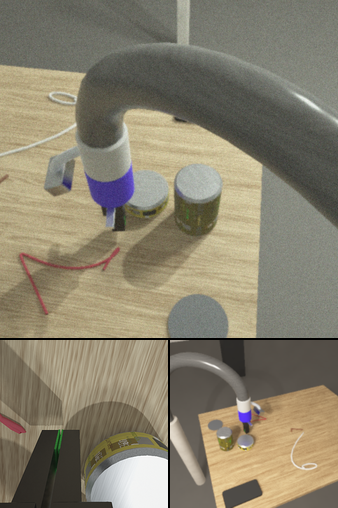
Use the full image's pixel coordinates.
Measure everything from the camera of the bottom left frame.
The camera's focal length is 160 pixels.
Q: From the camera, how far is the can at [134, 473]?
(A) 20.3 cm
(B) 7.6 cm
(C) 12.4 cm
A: (C)
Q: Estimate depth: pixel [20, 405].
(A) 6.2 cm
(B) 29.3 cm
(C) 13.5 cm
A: (C)
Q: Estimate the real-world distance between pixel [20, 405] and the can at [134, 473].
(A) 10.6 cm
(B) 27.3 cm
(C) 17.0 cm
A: (A)
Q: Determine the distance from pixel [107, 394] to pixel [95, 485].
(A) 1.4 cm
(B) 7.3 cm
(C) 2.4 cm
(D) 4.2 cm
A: (B)
